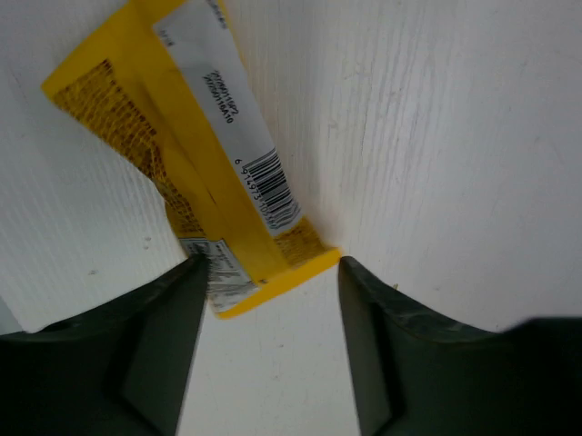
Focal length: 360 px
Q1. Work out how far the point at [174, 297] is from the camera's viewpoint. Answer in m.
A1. 0.104 metres

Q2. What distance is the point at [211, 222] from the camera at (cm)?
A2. 13.7 centimetres

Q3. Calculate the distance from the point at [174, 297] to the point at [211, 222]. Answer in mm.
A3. 40 millimetres

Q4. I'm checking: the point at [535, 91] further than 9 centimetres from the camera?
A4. yes

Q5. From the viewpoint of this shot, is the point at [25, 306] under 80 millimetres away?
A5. no

